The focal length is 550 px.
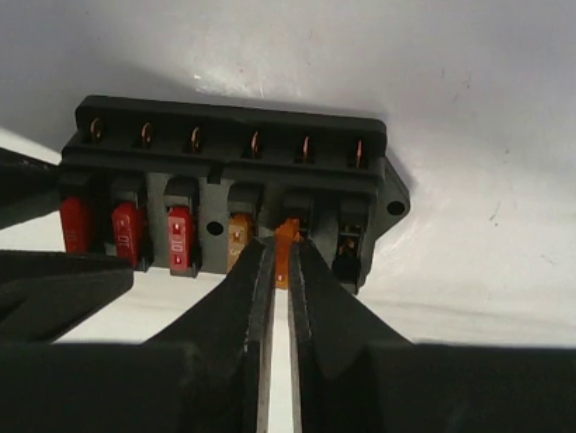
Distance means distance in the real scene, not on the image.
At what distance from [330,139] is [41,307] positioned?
0.281 ft

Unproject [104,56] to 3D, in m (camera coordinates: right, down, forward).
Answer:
(-0.053, -0.046, 0.157)

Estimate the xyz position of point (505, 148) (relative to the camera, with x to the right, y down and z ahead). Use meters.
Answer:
(0.063, -0.020, 0.160)

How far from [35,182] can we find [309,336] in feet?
0.357

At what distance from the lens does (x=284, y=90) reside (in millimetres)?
157

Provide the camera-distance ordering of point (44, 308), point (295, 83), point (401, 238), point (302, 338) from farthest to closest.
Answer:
1. point (401, 238)
2. point (295, 83)
3. point (44, 308)
4. point (302, 338)

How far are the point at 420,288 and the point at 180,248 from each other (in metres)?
0.090

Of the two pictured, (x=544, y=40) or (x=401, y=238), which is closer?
(x=544, y=40)

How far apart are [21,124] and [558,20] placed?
160 mm

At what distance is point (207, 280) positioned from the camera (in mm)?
208

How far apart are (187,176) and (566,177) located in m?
0.111

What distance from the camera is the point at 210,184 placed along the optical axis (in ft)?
0.478

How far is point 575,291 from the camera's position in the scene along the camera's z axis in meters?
0.190

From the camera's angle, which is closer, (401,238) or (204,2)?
(204,2)

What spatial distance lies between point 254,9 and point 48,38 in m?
0.061

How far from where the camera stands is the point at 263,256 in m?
0.125

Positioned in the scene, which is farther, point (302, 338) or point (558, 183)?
point (558, 183)

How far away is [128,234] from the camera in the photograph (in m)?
0.150

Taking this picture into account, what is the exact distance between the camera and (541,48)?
0.141m

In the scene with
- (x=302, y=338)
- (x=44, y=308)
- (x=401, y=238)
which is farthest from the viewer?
(x=401, y=238)

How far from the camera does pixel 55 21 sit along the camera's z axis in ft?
0.499

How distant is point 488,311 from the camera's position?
20.0 centimetres

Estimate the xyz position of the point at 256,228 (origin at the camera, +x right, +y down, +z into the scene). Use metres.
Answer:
(-0.009, 0.003, 0.152)
